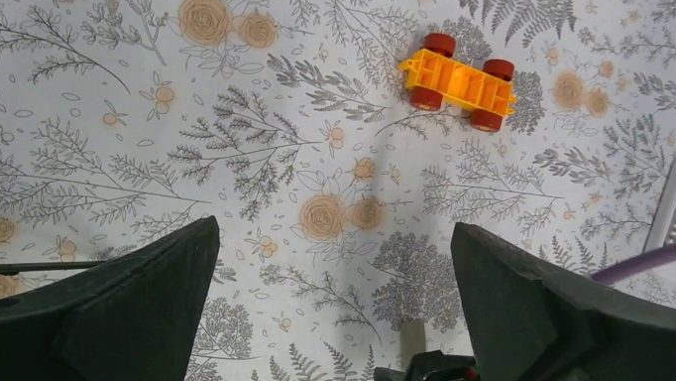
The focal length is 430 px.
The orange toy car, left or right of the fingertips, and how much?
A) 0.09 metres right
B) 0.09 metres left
A
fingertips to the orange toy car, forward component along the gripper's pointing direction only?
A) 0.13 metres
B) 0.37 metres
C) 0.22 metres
C
